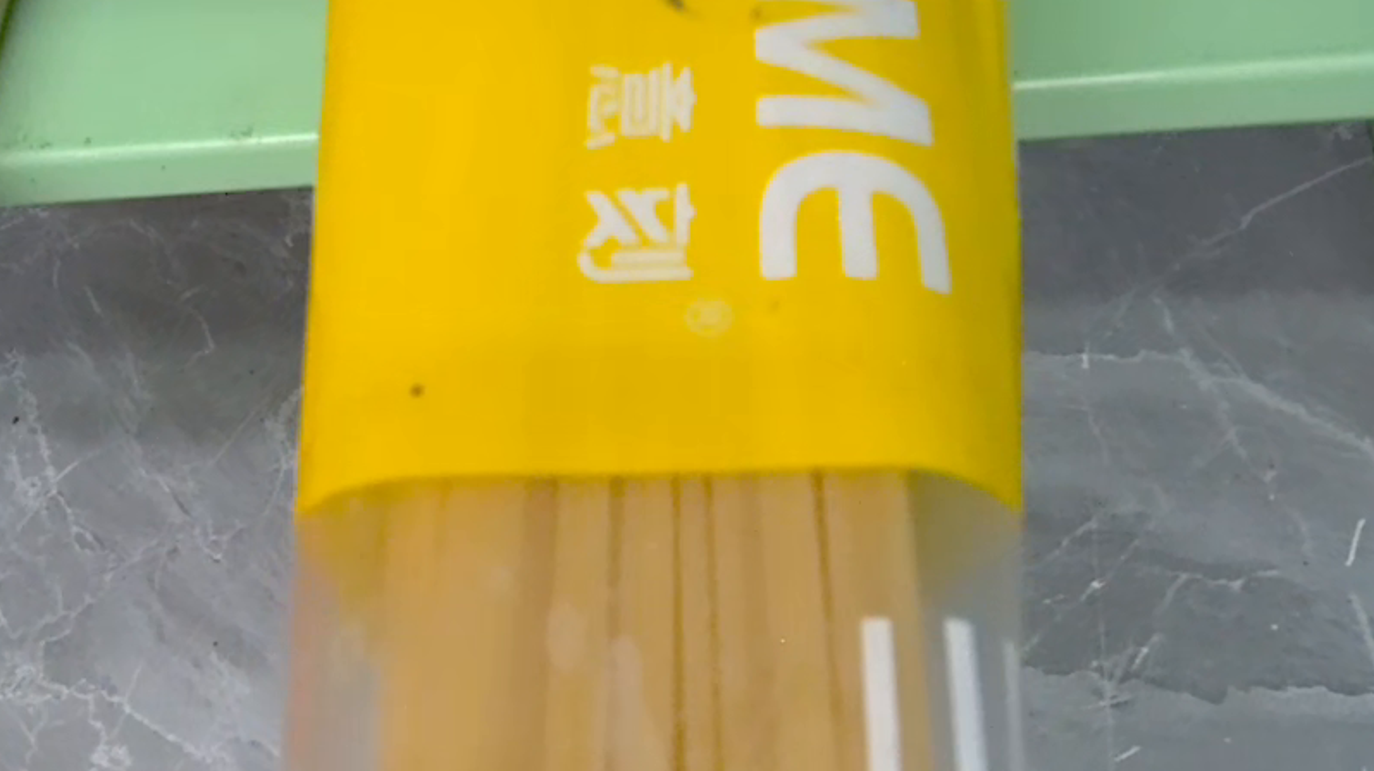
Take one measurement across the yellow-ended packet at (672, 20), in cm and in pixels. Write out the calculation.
Real span ≈ 7.0 cm
Opposite edges: (331, 20), (1001, 20)
Span in the image = 1001 - 331 = 670 px
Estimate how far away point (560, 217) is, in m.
0.107
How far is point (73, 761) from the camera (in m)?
0.283
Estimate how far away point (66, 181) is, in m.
0.191
